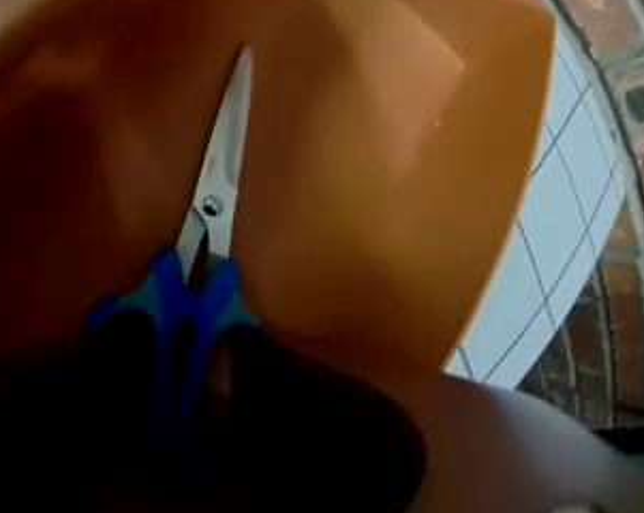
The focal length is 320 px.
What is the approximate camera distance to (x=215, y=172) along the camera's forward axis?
0.12 m

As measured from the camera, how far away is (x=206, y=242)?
12.5 cm

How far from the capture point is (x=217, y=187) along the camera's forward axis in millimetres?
123

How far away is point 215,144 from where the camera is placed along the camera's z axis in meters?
0.12

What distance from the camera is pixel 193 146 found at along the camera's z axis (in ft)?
0.39

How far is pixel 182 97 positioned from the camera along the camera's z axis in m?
0.11

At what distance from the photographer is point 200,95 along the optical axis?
0.373 ft

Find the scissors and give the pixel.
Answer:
(217, 174)
